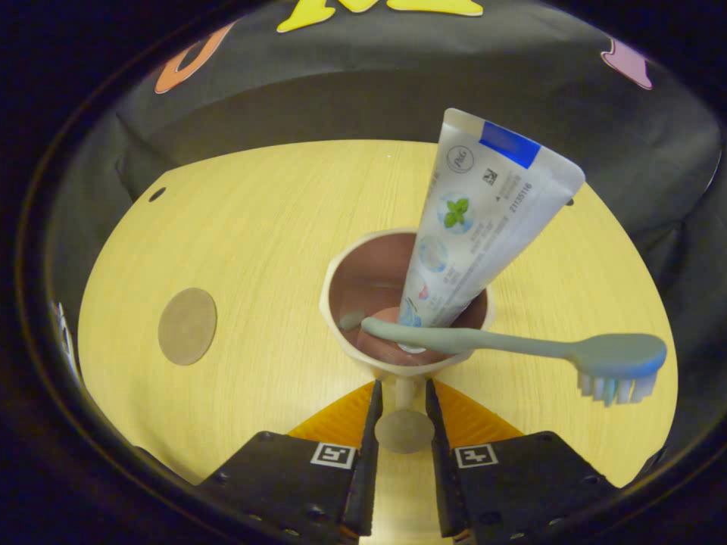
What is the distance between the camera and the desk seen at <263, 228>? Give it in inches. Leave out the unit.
11.3
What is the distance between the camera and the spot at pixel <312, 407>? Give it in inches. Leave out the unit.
6.5
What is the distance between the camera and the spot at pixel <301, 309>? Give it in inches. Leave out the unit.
8.6
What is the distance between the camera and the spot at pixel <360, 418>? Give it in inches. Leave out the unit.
3.7
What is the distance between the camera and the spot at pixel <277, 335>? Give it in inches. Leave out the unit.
8.0
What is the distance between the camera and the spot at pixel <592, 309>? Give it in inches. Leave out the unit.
7.0
